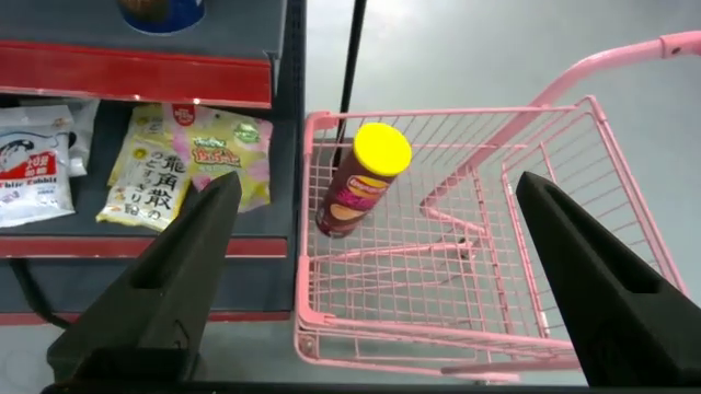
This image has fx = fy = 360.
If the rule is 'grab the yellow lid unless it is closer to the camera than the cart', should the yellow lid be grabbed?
no
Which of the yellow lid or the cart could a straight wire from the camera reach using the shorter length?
the yellow lid
